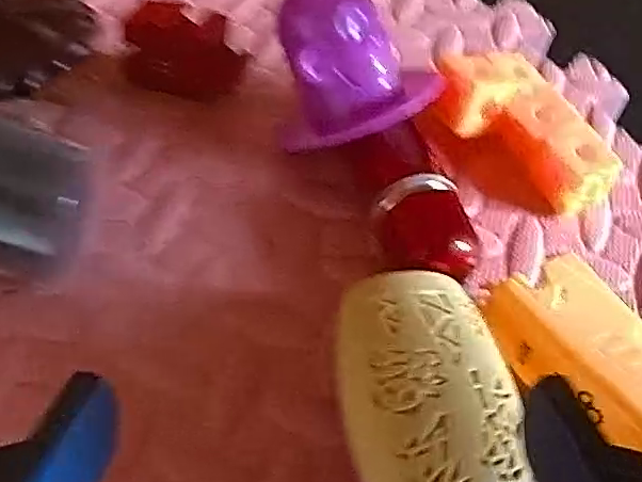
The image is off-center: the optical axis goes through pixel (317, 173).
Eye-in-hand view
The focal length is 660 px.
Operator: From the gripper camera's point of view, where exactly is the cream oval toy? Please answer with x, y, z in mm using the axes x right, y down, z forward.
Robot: 24, 43, 138
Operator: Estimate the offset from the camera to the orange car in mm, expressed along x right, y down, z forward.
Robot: 69, 36, 149
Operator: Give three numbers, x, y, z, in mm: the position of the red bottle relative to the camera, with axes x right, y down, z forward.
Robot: 29, 1, 181
